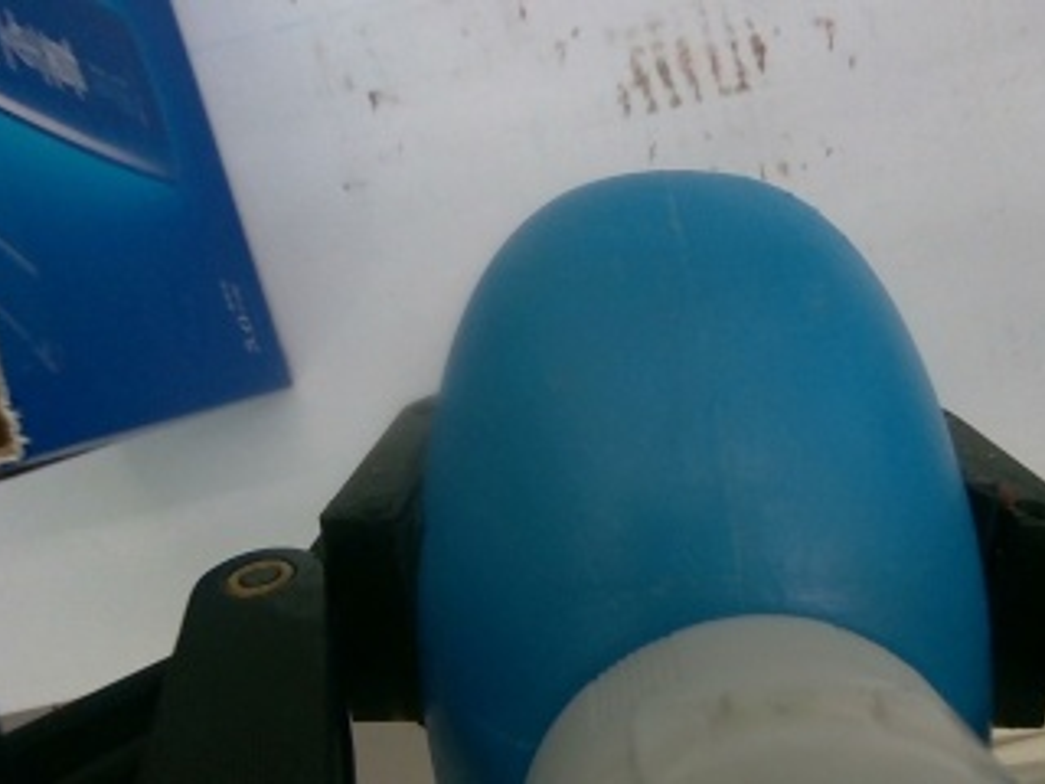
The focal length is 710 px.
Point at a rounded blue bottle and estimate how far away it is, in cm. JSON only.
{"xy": [693, 465], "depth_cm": 7.0}
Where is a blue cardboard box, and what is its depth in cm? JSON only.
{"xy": [93, 328], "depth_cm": 22.1}
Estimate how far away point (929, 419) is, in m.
0.082
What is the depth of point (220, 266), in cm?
30.7
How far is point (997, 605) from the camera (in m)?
0.079
